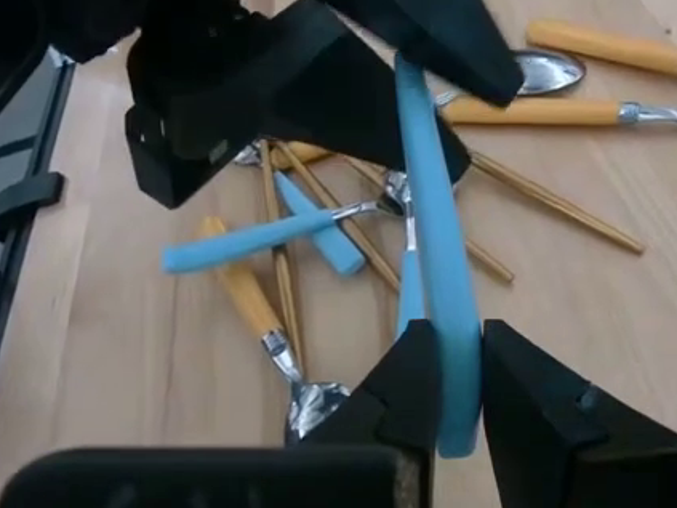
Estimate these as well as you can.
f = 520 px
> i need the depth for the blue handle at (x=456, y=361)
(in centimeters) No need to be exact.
10 cm.
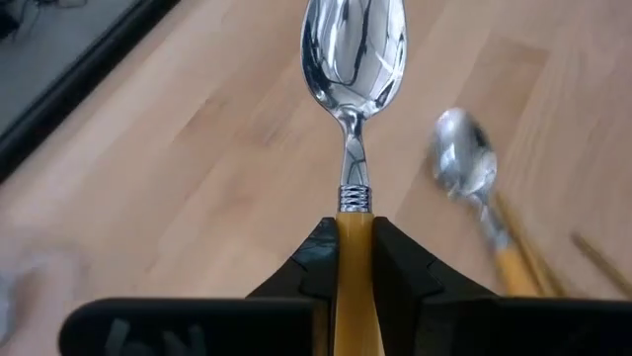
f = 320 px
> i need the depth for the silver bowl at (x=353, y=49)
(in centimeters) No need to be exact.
10 cm.
